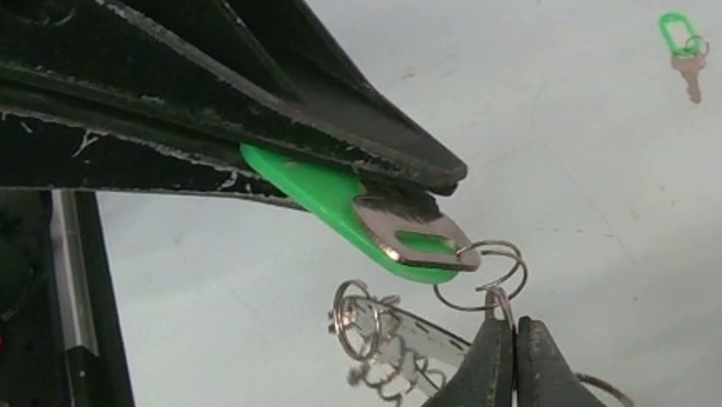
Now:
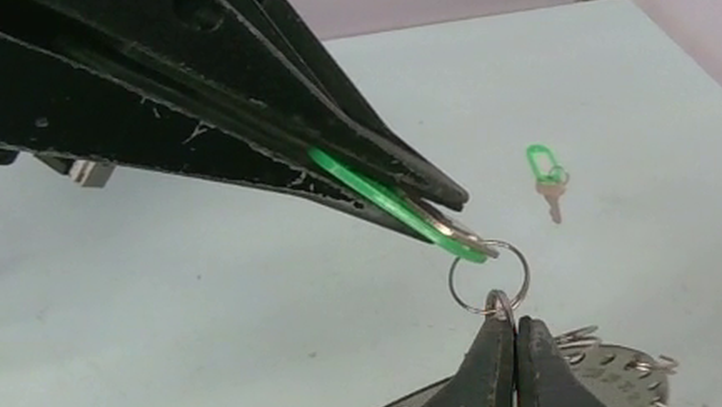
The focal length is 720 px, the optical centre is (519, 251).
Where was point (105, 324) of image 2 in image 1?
[236, 245]
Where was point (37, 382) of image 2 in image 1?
[181, 305]
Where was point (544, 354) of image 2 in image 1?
on the gripper
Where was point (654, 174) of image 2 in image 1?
out of view
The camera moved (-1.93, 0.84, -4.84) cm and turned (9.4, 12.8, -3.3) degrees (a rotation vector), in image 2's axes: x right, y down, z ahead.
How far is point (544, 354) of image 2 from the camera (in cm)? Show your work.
In image 1: it moves with the camera, so can't triangulate
Depth: about 11.7 cm
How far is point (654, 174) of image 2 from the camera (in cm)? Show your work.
In image 1: out of view, so can't triangulate
Depth: about 65.8 cm
